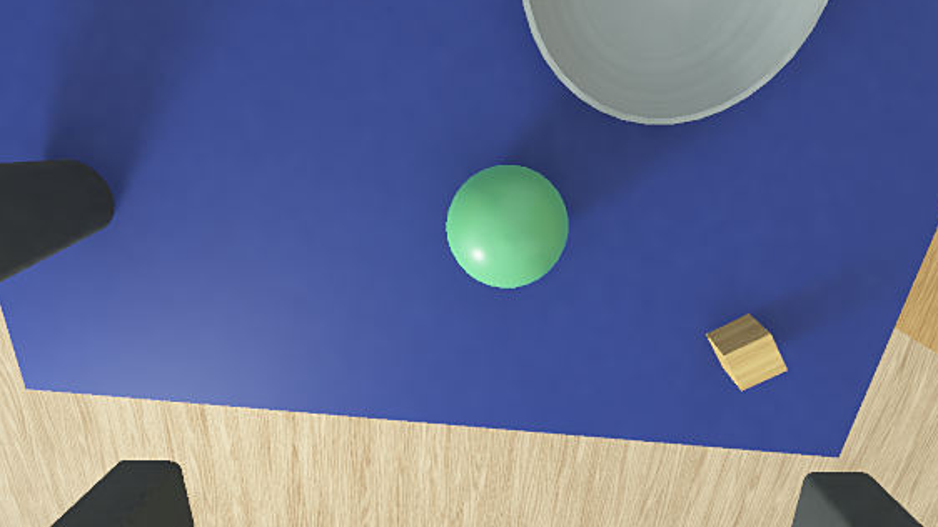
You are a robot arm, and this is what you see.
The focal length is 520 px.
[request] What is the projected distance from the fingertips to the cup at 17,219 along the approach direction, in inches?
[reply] I'd say 6.9 inches.
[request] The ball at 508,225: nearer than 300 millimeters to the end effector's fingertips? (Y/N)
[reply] Y
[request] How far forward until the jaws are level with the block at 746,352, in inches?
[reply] Something like 8.7 inches.
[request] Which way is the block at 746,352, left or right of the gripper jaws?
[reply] Right for the block at 746,352.
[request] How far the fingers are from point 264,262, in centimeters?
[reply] roughly 29.2 centimeters
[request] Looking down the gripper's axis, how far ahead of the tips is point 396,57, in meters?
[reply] Around 0.244 meters to go.
